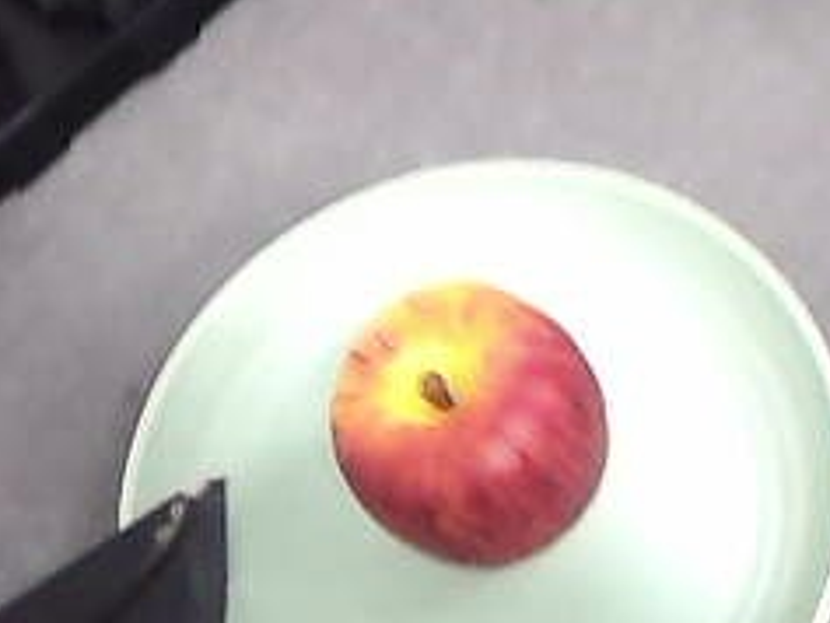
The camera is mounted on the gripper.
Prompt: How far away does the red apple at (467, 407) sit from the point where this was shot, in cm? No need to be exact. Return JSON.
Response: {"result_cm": 42}

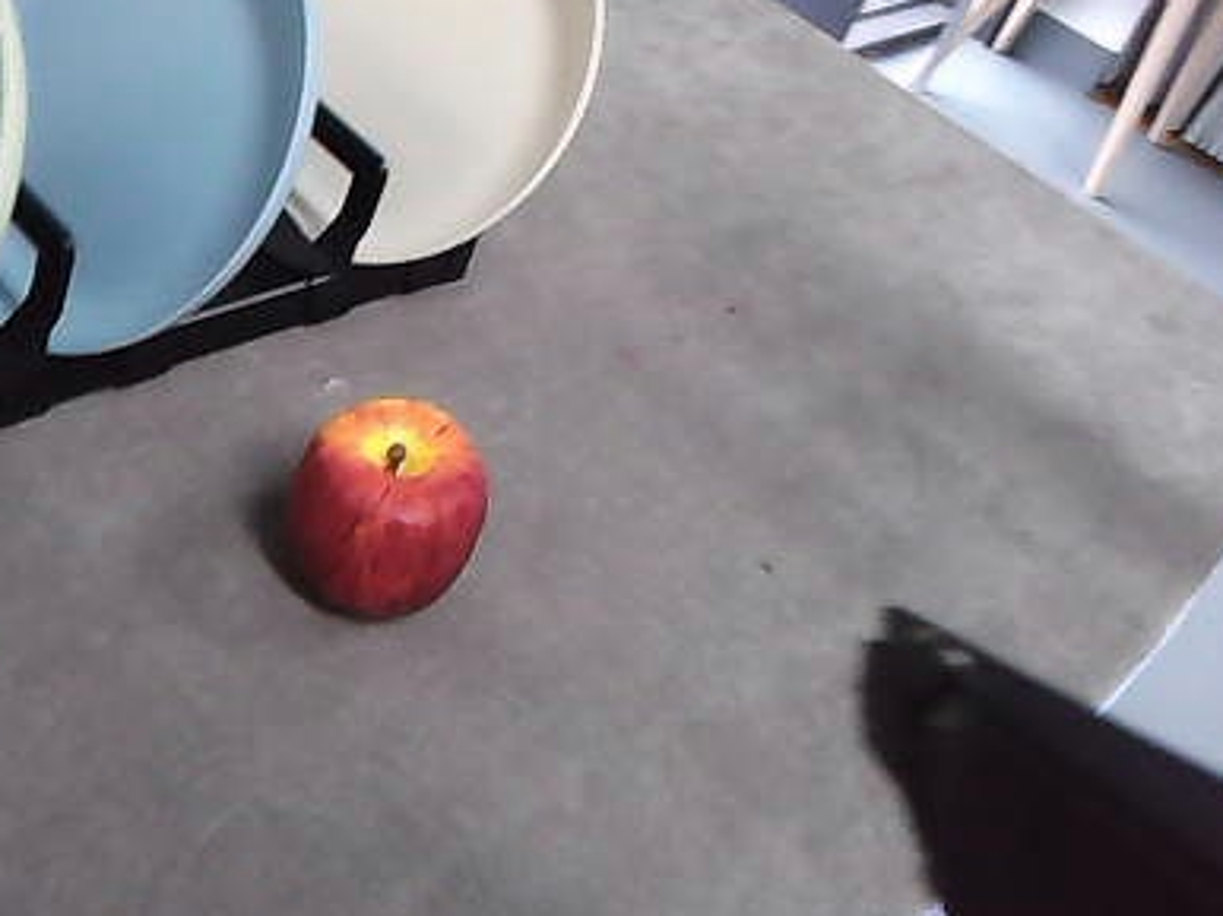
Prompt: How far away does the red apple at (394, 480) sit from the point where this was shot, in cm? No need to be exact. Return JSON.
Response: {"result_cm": 50}

